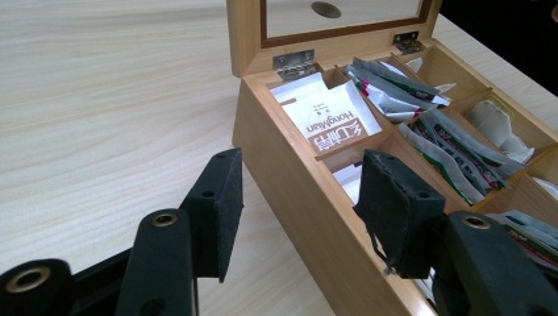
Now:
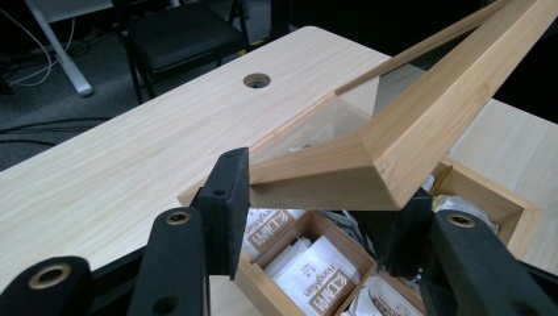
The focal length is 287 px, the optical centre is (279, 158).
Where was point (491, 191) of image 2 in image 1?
out of view
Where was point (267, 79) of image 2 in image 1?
[337, 13]
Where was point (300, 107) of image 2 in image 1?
hidden
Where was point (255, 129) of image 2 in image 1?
hidden
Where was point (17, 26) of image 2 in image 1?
out of view
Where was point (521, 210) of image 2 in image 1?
out of view
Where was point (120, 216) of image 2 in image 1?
[145, 85]
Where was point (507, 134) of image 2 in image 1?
out of view
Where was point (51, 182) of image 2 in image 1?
[73, 26]
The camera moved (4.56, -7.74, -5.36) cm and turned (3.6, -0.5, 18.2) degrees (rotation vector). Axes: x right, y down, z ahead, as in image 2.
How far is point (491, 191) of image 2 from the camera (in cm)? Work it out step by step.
Same point in image 1: out of view, so can't triangulate
Depth ~ 27.0 cm
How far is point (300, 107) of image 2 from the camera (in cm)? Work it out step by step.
Same point in image 1: hidden, so can't triangulate
Depth ~ 46.5 cm
